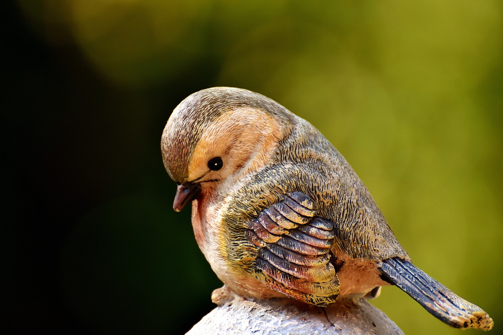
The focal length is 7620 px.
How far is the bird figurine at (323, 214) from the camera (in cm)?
229.6
